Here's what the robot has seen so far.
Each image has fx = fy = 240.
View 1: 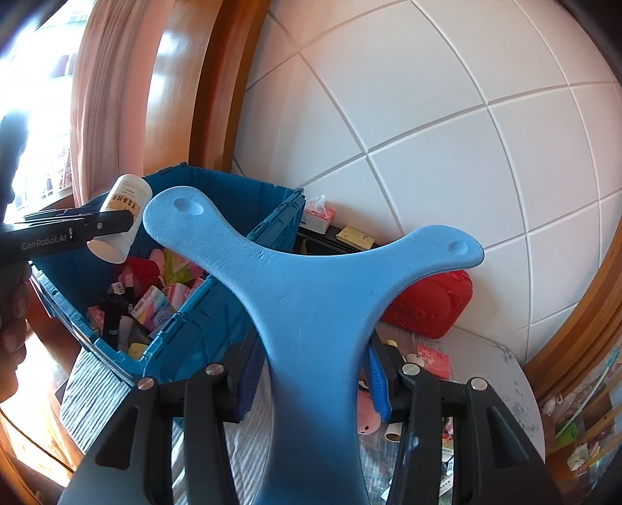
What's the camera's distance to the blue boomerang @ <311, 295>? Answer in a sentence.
In camera coordinates, the blue boomerang @ <311, 295> has a depth of 0.12 m.
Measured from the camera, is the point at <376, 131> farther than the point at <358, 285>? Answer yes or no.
Yes.
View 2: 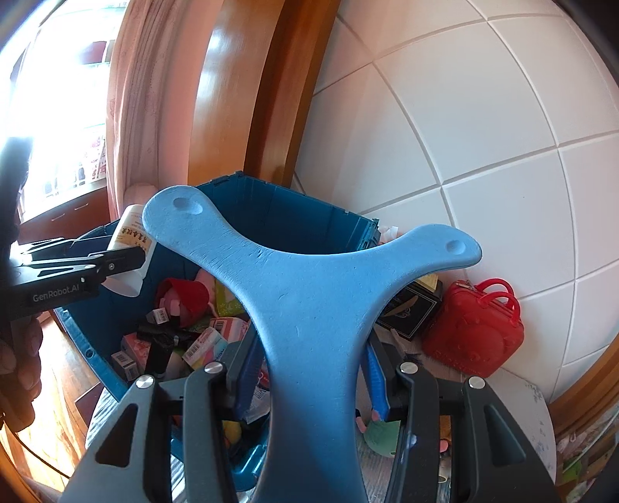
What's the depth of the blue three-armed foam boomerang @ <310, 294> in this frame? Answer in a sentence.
The estimated depth of the blue three-armed foam boomerang @ <310, 294> from the camera is 0.12 m.
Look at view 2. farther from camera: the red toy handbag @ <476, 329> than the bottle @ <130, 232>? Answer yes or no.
Yes.
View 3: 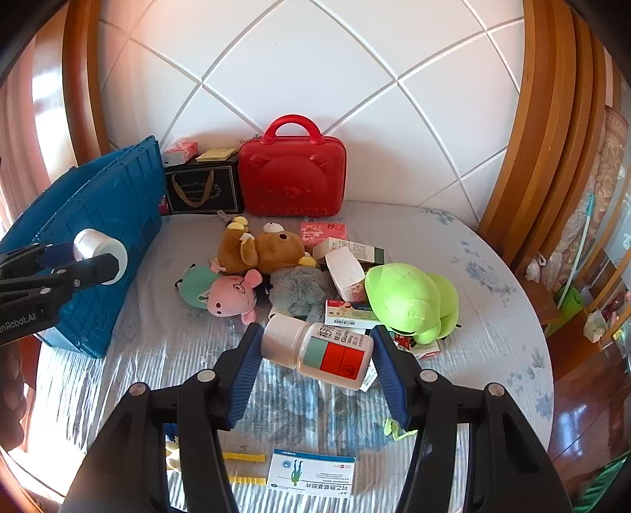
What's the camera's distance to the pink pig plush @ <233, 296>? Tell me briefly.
The pink pig plush @ <233, 296> sits 0.40 m from the camera.
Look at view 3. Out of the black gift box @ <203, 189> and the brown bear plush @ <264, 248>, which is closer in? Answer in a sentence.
Out of the black gift box @ <203, 189> and the brown bear plush @ <264, 248>, closest to the camera is the brown bear plush.
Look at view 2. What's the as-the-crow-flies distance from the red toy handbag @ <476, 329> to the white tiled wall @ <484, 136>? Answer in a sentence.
The distance from the red toy handbag @ <476, 329> to the white tiled wall @ <484, 136> is 0.52 m.
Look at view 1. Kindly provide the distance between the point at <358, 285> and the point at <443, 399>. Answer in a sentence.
The distance separating the point at <358, 285> and the point at <443, 399> is roughly 0.07 m.
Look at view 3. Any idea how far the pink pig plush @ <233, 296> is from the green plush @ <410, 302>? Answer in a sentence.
The segment joining the pink pig plush @ <233, 296> and the green plush @ <410, 302> has a length of 0.28 m.
